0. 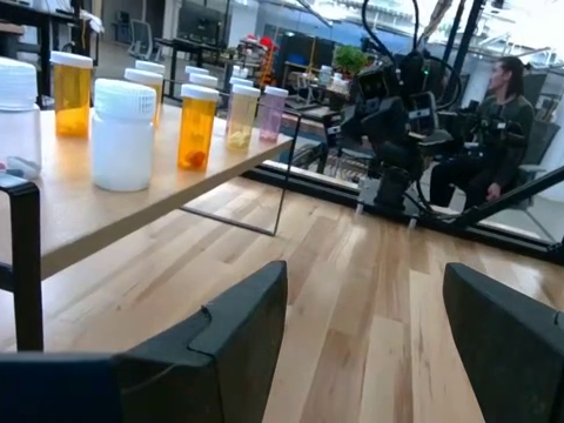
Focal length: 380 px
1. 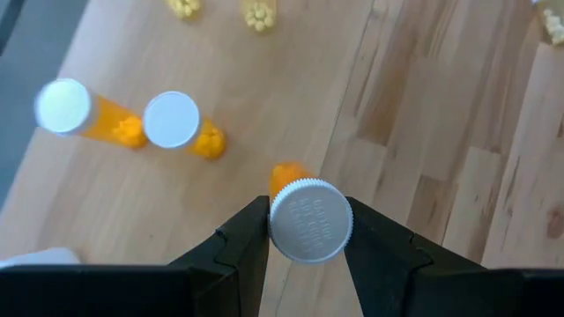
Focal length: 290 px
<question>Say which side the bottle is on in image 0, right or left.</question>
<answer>Left</answer>
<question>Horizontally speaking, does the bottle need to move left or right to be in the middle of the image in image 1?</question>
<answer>Right</answer>
